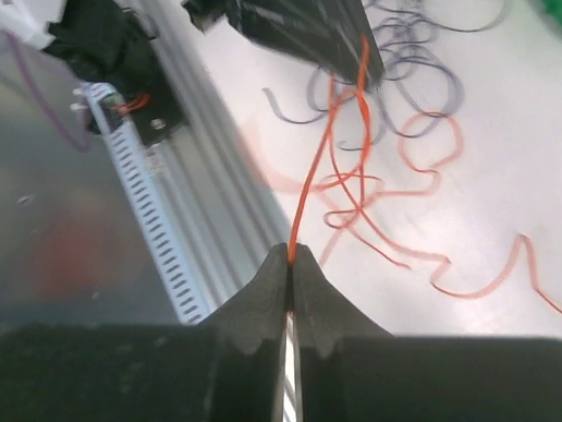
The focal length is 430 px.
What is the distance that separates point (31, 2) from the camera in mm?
387

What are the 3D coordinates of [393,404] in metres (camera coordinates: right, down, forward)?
(0.008, 0.014, 0.030)

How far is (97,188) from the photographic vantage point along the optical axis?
56.3 centimetres

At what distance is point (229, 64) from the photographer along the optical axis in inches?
20.72

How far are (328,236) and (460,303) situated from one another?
0.145 metres

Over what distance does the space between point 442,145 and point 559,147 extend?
0.348 feet

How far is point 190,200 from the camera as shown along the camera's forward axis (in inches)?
20.15

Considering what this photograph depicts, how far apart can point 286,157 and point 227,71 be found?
143 millimetres

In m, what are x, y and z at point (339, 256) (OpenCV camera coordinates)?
(0.061, 0.047, 0.441)

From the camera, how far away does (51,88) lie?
24.56 inches

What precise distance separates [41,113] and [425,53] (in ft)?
1.753

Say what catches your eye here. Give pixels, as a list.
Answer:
- red-orange wire [324, 151]

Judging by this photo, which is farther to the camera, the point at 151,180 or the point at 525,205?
the point at 151,180

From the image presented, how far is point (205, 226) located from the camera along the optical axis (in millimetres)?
499

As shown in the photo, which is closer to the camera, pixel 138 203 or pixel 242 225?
pixel 242 225

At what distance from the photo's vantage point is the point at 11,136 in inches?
24.95

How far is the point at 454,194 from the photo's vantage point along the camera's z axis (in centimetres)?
41.4

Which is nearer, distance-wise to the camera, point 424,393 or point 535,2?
point 424,393
